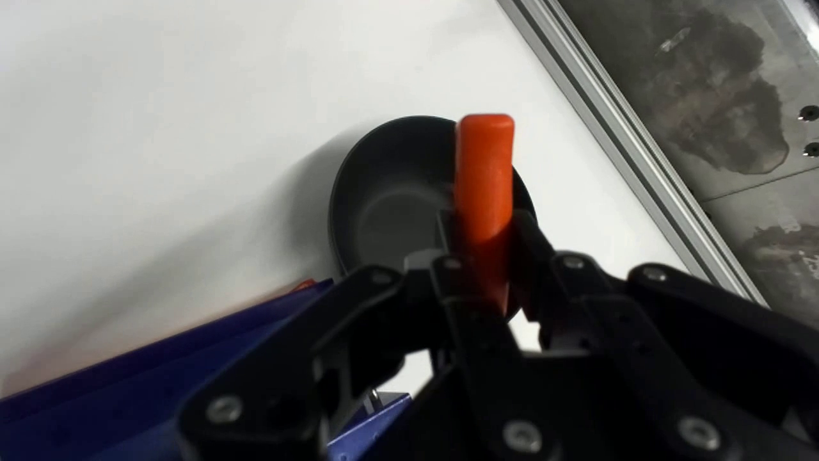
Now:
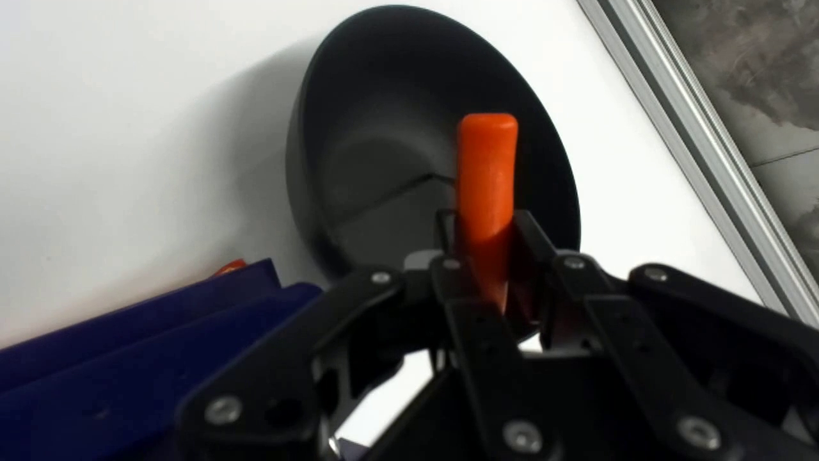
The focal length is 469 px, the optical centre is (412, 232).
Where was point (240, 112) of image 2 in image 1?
[301, 185]
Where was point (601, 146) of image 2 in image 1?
[568, 191]
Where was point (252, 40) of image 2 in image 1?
[307, 134]
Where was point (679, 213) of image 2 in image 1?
[637, 240]
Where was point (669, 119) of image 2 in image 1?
[628, 164]
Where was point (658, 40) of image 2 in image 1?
[615, 104]
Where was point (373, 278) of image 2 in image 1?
on the gripper
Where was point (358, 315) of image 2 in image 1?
on the gripper
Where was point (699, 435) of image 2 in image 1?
on the gripper
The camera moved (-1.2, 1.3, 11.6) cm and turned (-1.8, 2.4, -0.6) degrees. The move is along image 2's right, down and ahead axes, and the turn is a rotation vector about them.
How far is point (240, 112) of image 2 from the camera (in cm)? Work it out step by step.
Match in image 1: (301, 185)
Lens distortion: small
With the camera's turn undone = (301, 185) rotated by (1.8, -2.4, 0.6) degrees = (280, 168)
Disparity in y = 168 - 112 = 56 px
Pixels from centre = 168 - 232 = -64 px
Depth = (focal length · move down - pixels from centre · move ahead) / disparity = (469 · 1.3 - (-64) · 11.6) / 56 = (609.7 - (-742.4)) / 56 = 1352.1 / 56 = 24.1 cm
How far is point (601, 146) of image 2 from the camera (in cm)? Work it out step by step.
Match in image 1: (568, 191)
Lens distortion: small
With the camera's turn undone = (568, 191) rotated by (1.8, -2.4, 0.6) degrees = (547, 178)
Disparity in x = 547 - 601 = -54 px
Pixels from centre = 547 - 412 = 135 px
Depth = (focal length · move right - pixels from centre · move ahead) / disparity = (469 · (-1.2) - 135 · 11.6) / (-54) = (-562.8 - 1566) / (-54) = -2128.8 / (-54) = 39.4 cm
